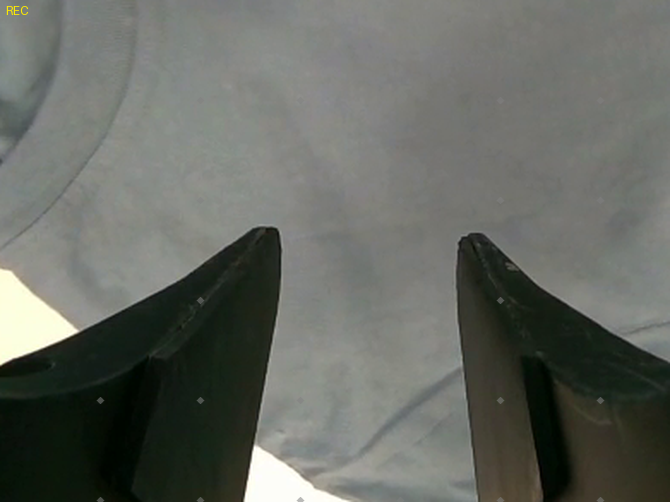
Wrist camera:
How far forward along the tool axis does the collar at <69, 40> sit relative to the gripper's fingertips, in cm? To be level with the collar at <69, 40>, the gripper must still advance 7.7 cm.
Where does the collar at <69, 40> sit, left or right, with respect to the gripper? From the hand's current position, the collar at <69, 40> is to the left.
